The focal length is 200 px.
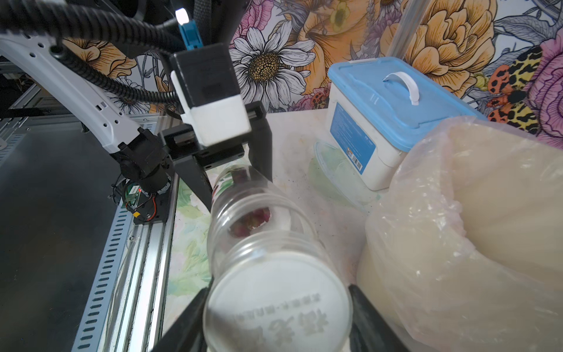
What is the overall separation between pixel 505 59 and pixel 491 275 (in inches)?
20.18

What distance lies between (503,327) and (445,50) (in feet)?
2.054

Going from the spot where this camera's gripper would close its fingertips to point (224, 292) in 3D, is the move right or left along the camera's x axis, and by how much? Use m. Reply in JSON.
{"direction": "left", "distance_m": 0.020}

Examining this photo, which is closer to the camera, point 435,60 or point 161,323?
point 161,323

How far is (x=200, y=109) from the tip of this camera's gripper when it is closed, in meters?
0.098

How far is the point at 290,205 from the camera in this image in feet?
0.365

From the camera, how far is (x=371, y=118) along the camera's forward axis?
0.417 meters

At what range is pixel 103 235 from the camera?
0.428 m

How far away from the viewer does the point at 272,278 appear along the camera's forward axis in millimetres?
72

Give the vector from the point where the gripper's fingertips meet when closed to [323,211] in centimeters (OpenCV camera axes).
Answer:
(11.5, 1.3, 38.4)

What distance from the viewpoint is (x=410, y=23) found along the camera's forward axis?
59.5 centimetres

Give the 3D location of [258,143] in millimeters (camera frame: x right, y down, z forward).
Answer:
(-18, -37, 192)

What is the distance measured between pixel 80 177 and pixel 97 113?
0.287 m

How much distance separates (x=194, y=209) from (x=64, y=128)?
20.96 inches

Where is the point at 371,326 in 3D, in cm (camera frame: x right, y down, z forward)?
(3.4, 4.7, 6.9)

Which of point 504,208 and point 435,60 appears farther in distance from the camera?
point 435,60

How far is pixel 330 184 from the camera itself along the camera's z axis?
528 millimetres

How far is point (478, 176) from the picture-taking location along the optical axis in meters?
0.295

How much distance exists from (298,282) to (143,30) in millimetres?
132

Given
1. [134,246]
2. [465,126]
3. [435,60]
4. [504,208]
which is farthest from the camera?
[435,60]

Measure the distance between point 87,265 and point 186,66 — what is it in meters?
0.487

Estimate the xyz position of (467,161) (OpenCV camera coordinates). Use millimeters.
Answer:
(280, -30, 288)

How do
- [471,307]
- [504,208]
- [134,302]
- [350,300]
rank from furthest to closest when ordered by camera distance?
[134,302] → [504,208] → [471,307] → [350,300]

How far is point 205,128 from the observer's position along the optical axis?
0.359 ft

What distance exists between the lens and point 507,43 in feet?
1.350

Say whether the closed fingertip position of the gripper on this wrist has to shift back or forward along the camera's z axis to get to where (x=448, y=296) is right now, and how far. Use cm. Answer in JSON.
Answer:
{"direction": "forward", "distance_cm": 8.3}

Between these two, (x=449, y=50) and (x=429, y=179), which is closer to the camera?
(x=429, y=179)
